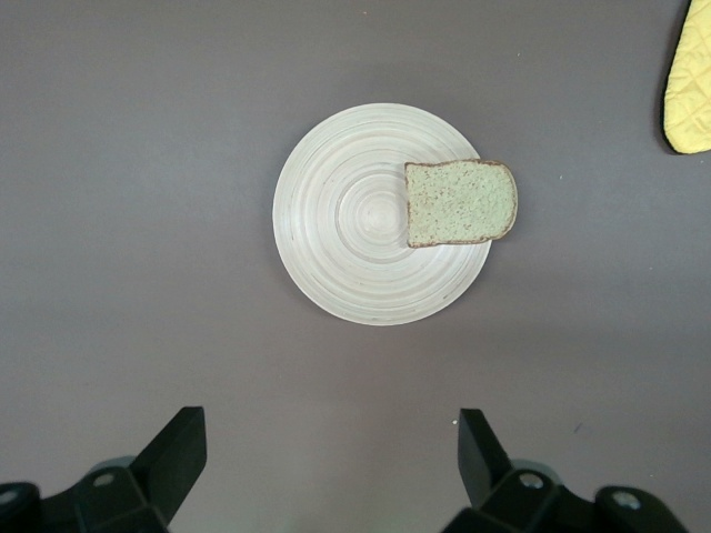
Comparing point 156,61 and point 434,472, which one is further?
point 434,472

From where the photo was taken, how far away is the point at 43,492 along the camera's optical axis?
2.308 feet

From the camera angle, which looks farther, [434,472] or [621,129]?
[434,472]

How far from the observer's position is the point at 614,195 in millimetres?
611

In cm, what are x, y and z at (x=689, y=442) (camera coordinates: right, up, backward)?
(50.5, -26.2, -65.4)

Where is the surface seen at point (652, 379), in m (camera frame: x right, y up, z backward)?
(0.443, -0.163, -0.643)

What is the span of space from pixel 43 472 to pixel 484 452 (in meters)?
0.85

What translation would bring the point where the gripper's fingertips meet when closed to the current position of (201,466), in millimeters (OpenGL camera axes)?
(-45, -7, 13)

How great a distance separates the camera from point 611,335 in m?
0.64

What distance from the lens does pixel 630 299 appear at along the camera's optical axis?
2.062ft

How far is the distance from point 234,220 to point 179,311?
165mm

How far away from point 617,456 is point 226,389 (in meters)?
0.62

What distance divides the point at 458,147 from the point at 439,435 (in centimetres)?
43.2

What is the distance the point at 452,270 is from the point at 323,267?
18.4 centimetres

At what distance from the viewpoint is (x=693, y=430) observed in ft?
2.14

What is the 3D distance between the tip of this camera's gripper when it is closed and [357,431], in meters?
0.54

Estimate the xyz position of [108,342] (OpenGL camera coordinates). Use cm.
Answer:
(-39.1, -11.1, -66.6)

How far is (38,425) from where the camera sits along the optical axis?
27.10 inches

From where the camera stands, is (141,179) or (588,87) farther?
(141,179)

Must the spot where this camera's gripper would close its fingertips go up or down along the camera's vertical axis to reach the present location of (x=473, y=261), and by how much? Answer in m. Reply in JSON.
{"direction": "up", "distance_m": 0.076}

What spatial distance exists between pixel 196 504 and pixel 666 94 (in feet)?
3.05

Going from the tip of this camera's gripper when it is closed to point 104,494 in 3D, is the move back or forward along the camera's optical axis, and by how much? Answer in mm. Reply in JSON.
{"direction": "back", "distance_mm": 65}

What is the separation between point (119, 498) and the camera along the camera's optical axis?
9.8 centimetres

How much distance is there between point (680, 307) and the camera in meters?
0.63

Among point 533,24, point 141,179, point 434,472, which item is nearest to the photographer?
point 533,24

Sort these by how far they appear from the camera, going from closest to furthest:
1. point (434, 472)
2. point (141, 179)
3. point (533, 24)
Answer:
point (533, 24), point (141, 179), point (434, 472)

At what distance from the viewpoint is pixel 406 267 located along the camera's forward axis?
0.62 m
